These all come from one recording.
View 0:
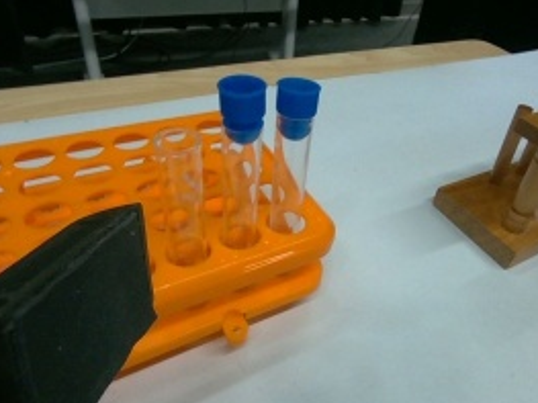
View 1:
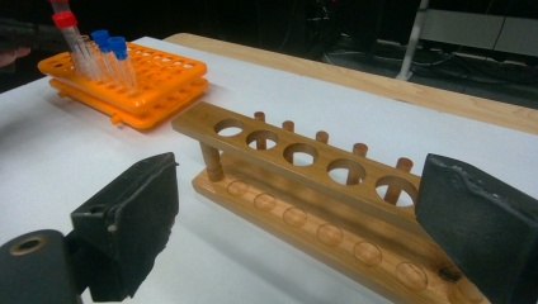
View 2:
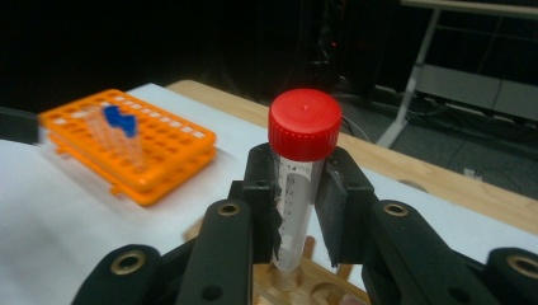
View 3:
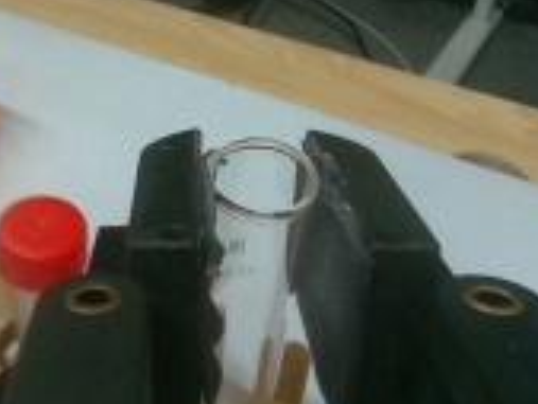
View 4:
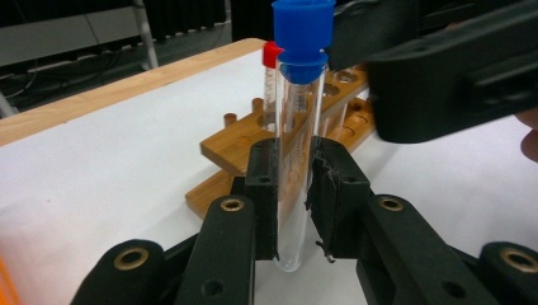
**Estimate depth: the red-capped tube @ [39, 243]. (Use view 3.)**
around 15 centimeters

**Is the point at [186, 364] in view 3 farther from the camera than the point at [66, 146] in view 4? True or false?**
false

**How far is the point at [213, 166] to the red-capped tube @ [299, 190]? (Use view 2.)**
around 31 centimeters

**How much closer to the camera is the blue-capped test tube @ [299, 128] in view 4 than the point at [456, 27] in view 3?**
167 centimeters

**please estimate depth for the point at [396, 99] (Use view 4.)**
around 6 centimeters

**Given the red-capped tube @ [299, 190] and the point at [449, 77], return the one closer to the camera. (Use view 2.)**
the red-capped tube @ [299, 190]

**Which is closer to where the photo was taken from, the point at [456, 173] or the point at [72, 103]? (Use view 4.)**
the point at [456, 173]

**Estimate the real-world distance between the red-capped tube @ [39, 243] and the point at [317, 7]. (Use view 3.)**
around 173 centimeters

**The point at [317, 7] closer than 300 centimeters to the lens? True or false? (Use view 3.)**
true

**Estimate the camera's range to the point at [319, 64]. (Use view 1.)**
around 51 centimeters

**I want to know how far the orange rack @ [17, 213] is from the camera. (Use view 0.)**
around 20 centimeters

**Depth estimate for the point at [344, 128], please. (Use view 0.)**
around 37 centimeters

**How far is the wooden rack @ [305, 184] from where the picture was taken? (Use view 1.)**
around 17 centimeters

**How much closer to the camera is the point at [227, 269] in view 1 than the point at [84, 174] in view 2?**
16 centimeters

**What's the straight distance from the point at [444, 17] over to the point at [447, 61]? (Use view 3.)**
around 27 centimeters

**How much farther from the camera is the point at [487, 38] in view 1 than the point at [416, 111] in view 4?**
127 centimeters

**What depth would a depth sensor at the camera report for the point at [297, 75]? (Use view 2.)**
around 159 centimeters

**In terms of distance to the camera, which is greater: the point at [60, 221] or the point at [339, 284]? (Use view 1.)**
the point at [60, 221]

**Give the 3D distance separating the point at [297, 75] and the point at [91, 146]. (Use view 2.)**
around 138 centimeters

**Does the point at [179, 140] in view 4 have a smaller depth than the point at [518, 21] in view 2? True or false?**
true

